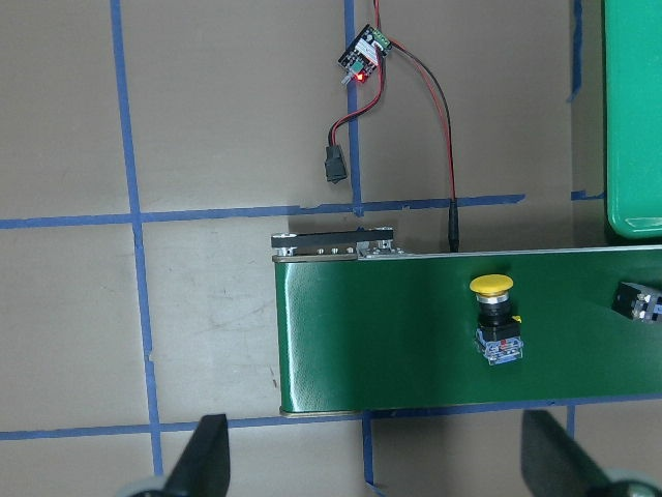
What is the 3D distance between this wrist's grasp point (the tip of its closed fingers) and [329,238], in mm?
315

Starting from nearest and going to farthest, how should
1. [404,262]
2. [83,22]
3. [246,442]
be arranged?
[404,262] → [83,22] → [246,442]

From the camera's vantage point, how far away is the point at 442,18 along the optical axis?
50.3 centimetres

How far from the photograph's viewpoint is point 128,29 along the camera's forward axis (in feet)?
1.614

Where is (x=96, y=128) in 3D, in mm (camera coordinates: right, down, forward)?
(-249, -128, 503)

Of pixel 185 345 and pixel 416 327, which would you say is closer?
pixel 416 327

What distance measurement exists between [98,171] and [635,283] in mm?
559

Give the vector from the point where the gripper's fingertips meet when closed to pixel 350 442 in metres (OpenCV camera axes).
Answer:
(0.006, 0.165, 0.395)

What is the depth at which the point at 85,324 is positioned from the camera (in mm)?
527

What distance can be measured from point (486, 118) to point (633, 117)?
160 millimetres

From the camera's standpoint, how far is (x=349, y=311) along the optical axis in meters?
0.462

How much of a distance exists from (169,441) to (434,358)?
0.317 metres

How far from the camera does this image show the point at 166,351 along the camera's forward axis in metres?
0.535

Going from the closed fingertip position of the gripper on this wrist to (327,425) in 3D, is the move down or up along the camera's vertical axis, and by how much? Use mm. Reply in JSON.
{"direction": "down", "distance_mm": 143}

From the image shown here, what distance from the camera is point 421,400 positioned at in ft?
1.555

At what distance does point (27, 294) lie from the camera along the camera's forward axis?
0.521 m

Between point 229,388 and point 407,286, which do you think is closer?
point 407,286

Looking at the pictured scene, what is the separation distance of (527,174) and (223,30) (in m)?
0.357

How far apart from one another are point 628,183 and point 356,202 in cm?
30.1

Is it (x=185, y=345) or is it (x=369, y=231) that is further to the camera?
(x=185, y=345)

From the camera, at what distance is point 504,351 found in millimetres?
457

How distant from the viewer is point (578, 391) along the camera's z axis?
480 millimetres

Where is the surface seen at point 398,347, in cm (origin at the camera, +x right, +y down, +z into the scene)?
(6.3, 9.5, 46.8)

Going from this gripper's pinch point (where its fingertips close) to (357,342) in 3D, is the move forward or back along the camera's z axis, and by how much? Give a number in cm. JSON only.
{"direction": "forward", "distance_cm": 30.6}

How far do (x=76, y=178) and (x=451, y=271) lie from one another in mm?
401

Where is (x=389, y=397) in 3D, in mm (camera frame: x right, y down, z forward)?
(55, 144, 472)

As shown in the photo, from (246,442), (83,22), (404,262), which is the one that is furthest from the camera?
(246,442)
